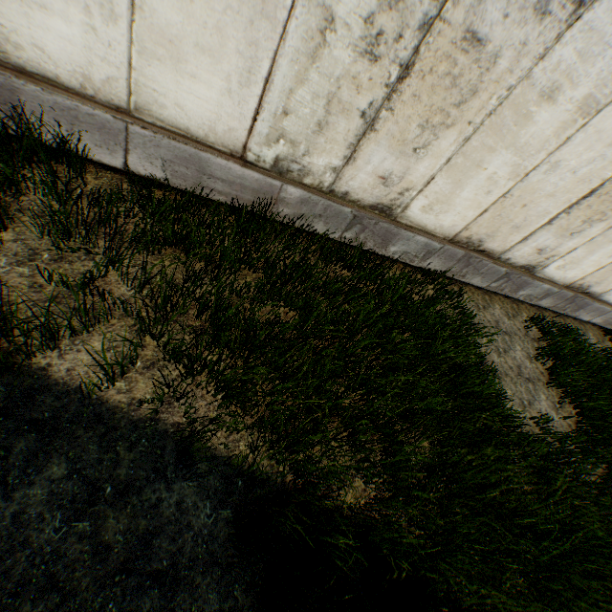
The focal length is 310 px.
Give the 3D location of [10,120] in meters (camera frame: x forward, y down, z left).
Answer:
(3.21, -1.95, 3.09)

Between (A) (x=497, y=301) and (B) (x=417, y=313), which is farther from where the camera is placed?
(A) (x=497, y=301)

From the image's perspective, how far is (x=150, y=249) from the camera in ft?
11.6

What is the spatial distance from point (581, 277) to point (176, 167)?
8105 millimetres

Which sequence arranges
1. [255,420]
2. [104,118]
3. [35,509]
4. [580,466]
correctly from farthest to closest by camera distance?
[580,466] → [104,118] → [255,420] → [35,509]

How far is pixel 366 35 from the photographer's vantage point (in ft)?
9.45

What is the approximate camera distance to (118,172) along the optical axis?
3.92 m

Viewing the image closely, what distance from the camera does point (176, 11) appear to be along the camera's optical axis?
104 inches

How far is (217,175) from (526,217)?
484cm

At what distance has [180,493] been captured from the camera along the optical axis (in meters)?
2.47

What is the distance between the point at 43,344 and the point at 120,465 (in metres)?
1.14

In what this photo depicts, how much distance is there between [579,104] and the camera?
355 centimetres

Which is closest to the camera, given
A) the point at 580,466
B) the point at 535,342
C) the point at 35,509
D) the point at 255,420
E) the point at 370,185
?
the point at 35,509

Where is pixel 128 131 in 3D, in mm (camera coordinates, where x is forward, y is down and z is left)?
(3389, -1933, 1964)

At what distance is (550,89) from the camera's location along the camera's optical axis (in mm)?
3395

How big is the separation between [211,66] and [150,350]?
283 cm

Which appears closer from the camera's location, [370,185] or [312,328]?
[312,328]

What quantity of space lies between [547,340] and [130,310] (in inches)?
327

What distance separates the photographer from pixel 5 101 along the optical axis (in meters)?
3.07

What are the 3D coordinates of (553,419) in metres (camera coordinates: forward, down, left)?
(5.09, 1.88, -4.11)

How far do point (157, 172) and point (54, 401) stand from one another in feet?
9.17

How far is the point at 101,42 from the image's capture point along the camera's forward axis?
9.11 ft

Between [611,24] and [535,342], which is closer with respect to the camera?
[611,24]
